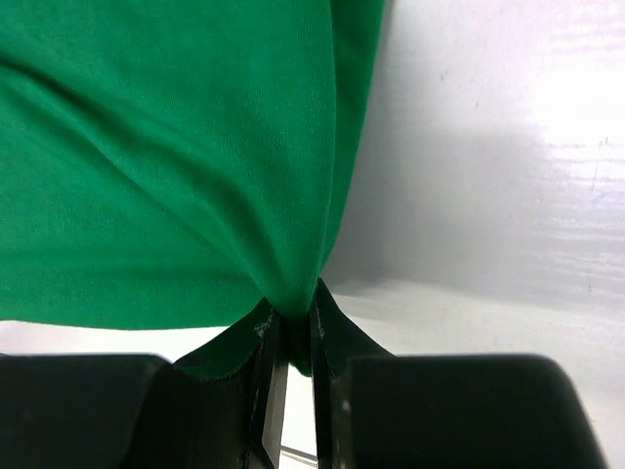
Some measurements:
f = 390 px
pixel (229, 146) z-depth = 126 millimeters
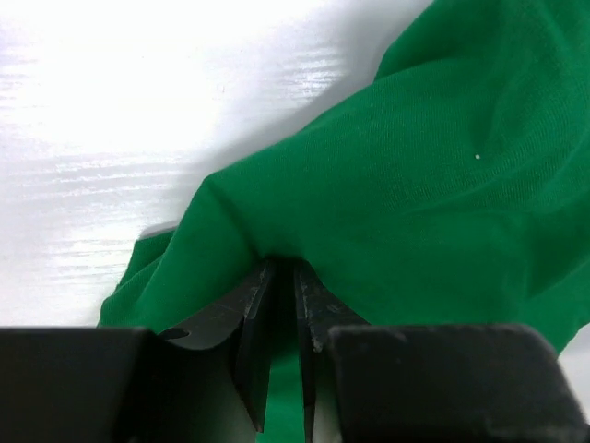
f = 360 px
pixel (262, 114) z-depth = 144 millimeters
